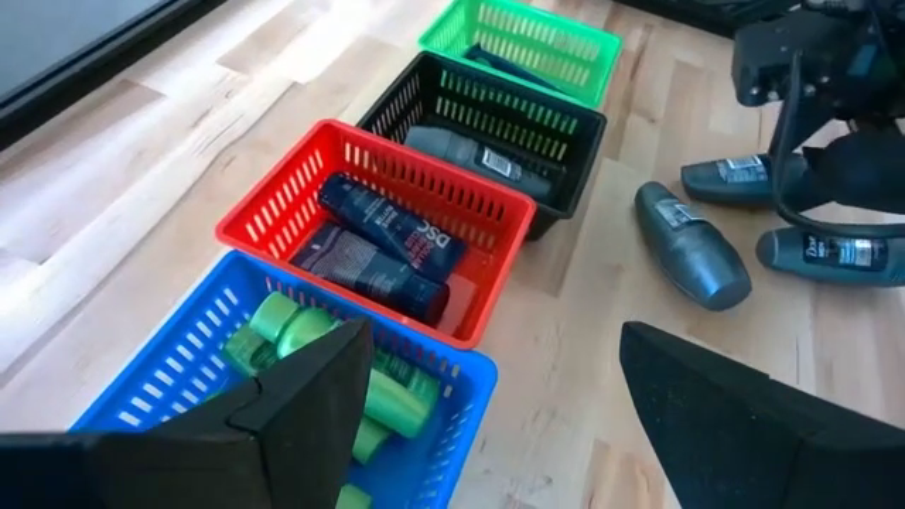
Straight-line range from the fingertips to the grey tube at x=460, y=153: 26.5 cm.
